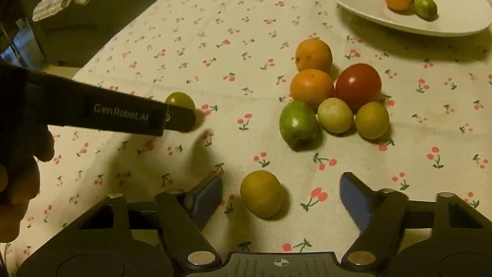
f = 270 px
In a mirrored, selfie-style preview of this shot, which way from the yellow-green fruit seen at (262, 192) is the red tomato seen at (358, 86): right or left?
left

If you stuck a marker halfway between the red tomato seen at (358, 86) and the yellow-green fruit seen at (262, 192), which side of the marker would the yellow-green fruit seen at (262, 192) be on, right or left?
left

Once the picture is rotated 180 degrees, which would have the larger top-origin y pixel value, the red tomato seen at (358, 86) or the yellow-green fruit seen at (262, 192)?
the red tomato

